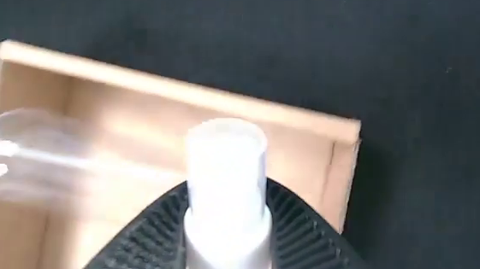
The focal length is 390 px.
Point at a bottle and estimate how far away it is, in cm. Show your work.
Location: (227, 218)
Edge pixels: (185, 230), (270, 230)
Size in pixels = 270 - 185 = 85 px
Physical size ≈ 2.4 cm
Depth = focal length × physical size / size in pixels = 390 × 2.4 / 85 = 11.0 cm
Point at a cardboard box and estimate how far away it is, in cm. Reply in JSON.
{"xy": [37, 248], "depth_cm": 22.0}
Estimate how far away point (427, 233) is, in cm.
19.2
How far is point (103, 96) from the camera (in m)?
0.214
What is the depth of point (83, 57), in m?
0.210
